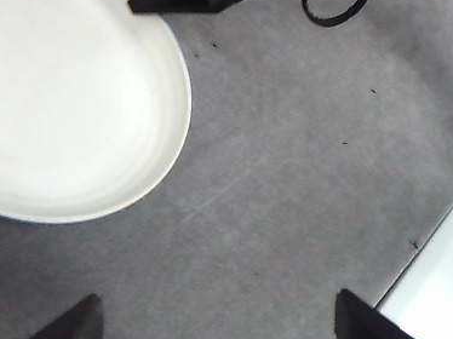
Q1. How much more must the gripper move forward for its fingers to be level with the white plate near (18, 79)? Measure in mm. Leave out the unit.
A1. 289

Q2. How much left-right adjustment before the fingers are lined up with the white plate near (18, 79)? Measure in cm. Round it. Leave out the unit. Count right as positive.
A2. -15

